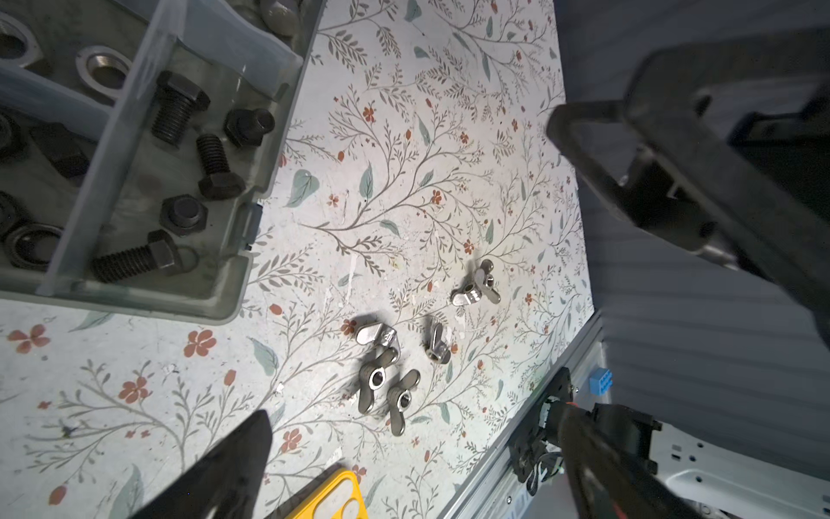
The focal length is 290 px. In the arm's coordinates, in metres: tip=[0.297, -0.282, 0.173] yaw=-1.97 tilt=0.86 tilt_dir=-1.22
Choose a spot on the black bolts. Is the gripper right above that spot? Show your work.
Black bolts: pixel (180, 113)
Going straight down, the gripper lands at: (271, 348)
Offset right in the image: about -0.059 m
Offset up in the image: about 0.136 m
Image right, in the arm's axes = (cos(yaw), sin(yaw)) = (cos(-1.97), sin(-1.97)) = (-0.389, -0.921)
Image up, in the arm's axes = (-sin(yaw), cos(yaw)) = (0.921, -0.389)
Move = offset right * image right + offset up * image up = -0.059 * (-0.389, -0.921) + 0.136 * (0.921, -0.389) = (0.148, 0.001) m
Goal = tip + move = (0.297, -0.282) + (0.148, 0.001) = (0.445, -0.281) m
Length of the move = sqrt(0.148^2 + 0.001^2) = 0.148 m
Lined up (within 0.02 m)? 0.148 >= 0.02, so no
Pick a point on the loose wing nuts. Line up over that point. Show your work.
Loose wing nuts: pixel (368, 382)
Going straight down, the gripper lands at: (271, 348)
Offset right in the image: about 0.076 m
Offset up in the image: about -0.035 m
Image right, in the arm's axes = (cos(yaw), sin(yaw)) = (cos(-1.97), sin(-1.97)) = (-0.389, -0.921)
Image up, in the arm's axes = (-sin(yaw), cos(yaw)) = (0.921, -0.389)
Move = offset right * image right + offset up * image up = 0.076 * (-0.389, -0.921) + (-0.035) * (0.921, -0.389) = (-0.062, -0.056) m
Goal = tip + move = (0.297, -0.282) + (-0.062, -0.056) = (0.235, -0.338) m
Length of the move = sqrt((-0.062)^2 + (-0.056)^2) = 0.084 m
Lined up before the move (within 0.02 m)? 0.084 >= 0.02, so no
